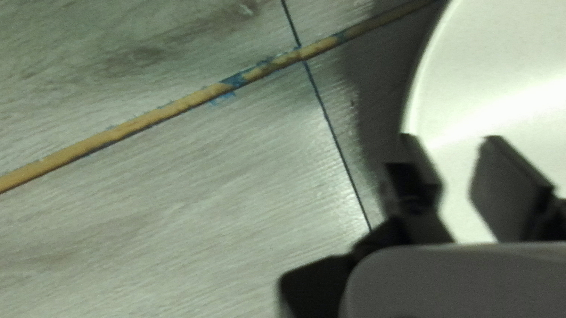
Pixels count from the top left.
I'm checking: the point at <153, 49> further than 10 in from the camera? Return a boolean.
False
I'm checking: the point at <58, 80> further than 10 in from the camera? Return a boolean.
False
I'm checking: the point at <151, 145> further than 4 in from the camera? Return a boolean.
True
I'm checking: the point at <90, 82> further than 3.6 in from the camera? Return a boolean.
True
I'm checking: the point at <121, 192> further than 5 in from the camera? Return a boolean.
True
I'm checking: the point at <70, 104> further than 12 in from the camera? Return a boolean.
False
